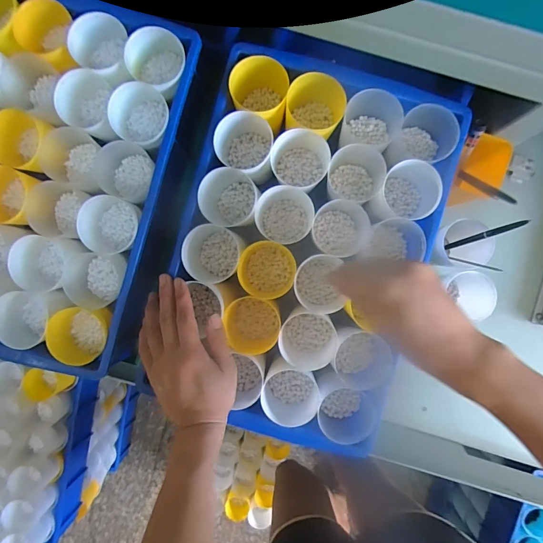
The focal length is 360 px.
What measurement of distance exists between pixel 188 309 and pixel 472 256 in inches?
14.13

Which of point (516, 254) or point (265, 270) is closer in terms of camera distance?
point (265, 270)

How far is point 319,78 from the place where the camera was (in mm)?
384

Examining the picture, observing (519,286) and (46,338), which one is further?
(519,286)

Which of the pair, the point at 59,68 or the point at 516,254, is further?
the point at 516,254

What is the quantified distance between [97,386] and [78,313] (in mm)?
462

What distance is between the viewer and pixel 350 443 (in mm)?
392

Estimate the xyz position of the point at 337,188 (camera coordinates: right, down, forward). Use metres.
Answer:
(0.081, -0.101, 0.436)

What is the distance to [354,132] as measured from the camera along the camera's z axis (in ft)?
1.445

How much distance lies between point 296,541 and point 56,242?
537 mm

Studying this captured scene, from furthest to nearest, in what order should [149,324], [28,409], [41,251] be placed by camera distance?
[28,409], [41,251], [149,324]

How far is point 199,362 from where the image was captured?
0.350 meters

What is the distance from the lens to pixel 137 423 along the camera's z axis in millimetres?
1125

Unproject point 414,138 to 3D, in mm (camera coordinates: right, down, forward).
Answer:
(174, -161, 436)

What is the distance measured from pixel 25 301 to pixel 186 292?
0.205 metres

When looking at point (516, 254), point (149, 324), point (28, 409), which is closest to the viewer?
point (149, 324)

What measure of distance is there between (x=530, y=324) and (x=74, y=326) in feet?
2.089

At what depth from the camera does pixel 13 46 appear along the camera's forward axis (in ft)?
1.341

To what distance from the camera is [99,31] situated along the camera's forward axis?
40.4 centimetres

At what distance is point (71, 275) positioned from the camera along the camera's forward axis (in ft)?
1.291

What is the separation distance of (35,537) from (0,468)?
14.7 cm

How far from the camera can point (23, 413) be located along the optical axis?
662mm

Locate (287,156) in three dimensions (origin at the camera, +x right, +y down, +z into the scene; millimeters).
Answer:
(20, -142, 445)
